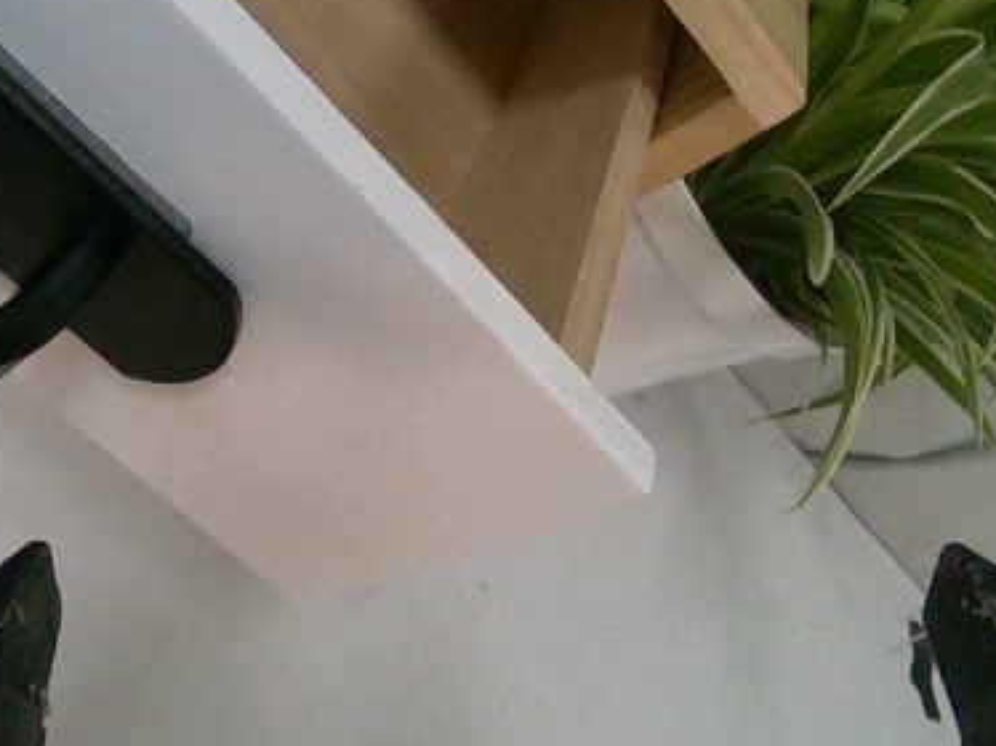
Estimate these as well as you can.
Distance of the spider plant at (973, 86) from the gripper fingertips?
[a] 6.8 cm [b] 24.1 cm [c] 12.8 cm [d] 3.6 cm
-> b
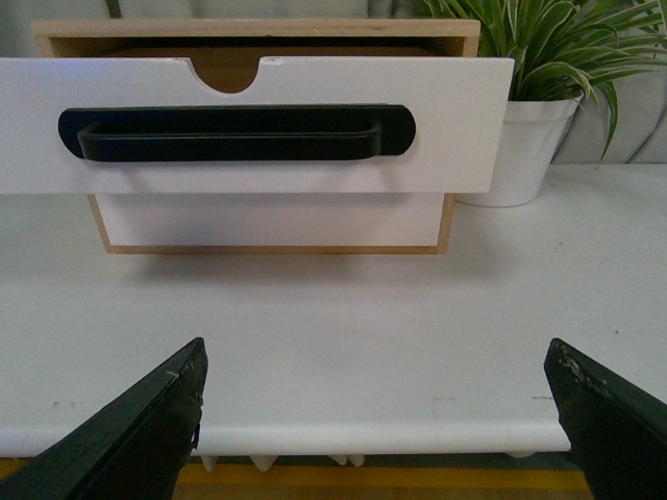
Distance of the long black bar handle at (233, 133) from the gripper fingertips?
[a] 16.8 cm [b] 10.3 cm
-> a
